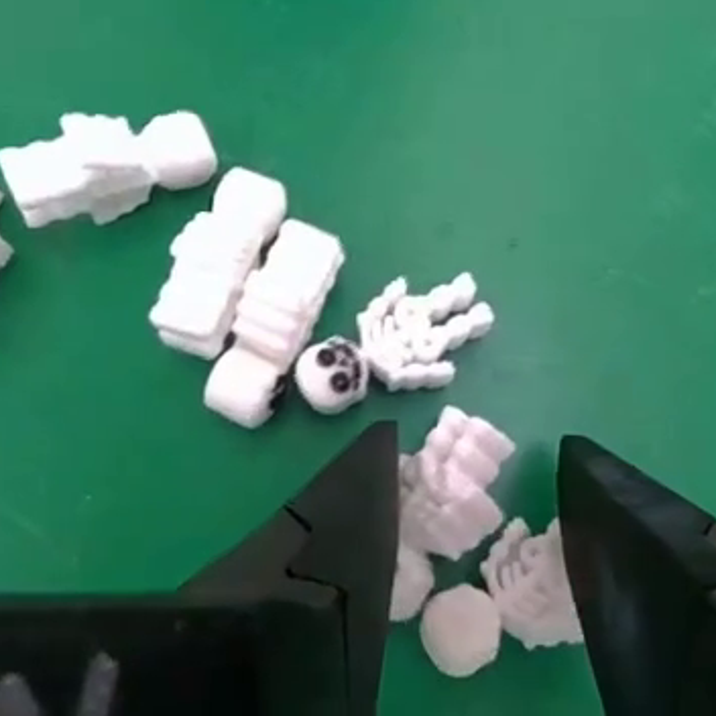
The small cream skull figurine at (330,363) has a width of 1.1 centimetres.
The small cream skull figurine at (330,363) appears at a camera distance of 10.0 centimetres.
